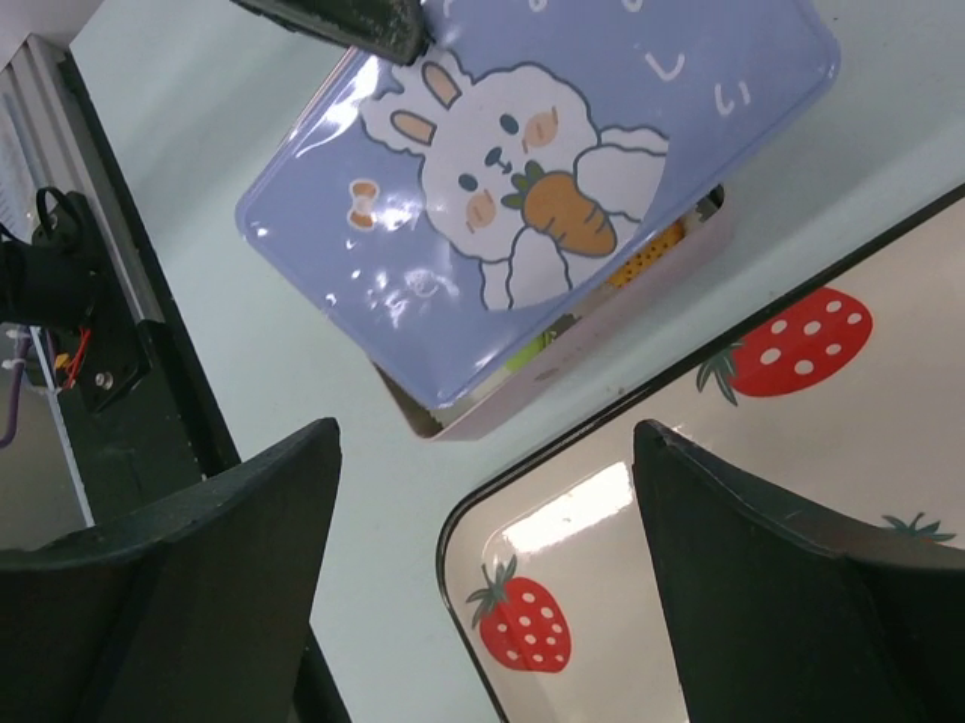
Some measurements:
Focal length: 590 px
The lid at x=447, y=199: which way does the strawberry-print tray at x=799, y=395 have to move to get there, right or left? Left.
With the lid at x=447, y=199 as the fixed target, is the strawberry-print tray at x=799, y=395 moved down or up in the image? Up.
